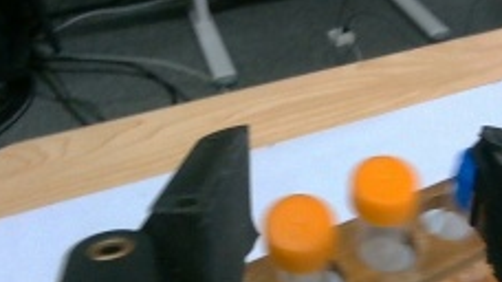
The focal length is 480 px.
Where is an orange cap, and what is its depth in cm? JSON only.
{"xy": [300, 219], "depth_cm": 13.4}
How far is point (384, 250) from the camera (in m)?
0.16
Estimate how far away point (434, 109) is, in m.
0.37
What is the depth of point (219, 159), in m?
0.09
